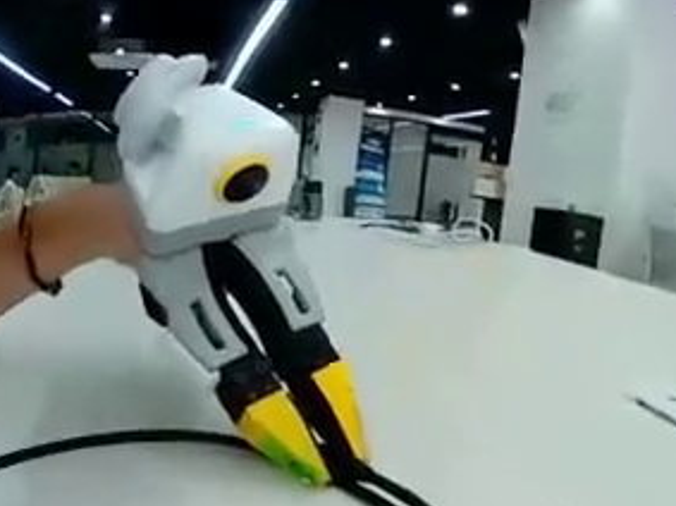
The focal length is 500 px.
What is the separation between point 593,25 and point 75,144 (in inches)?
203.05

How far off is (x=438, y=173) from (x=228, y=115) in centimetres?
569.3

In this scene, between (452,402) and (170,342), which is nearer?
(452,402)

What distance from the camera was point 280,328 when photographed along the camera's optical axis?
0.242 meters

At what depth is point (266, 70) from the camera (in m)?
5.707

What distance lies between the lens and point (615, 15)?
8.003 ft

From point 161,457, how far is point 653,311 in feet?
2.399

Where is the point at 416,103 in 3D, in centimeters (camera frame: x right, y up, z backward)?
(86.3, 181.0, -583.0)

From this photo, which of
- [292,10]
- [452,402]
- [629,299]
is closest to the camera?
[452,402]

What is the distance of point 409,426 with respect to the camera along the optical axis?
274mm

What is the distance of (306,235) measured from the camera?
1.165 meters

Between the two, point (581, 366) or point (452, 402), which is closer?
point (452, 402)

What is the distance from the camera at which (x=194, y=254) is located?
0.239 m

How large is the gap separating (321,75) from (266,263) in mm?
5861

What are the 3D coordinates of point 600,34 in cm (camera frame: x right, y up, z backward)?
(145.6, 140.6, -254.6)

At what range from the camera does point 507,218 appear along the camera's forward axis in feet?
10.740

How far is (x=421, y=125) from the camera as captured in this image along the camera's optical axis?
19.275 ft

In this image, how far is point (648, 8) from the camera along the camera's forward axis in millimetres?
2308

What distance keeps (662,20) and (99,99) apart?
5681 mm

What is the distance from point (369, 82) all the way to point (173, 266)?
19.283 feet

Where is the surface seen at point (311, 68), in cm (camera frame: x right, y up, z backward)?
(-38.6, 216.9, -563.9)

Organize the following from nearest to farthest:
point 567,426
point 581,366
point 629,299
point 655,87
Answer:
point 567,426 → point 581,366 → point 629,299 → point 655,87
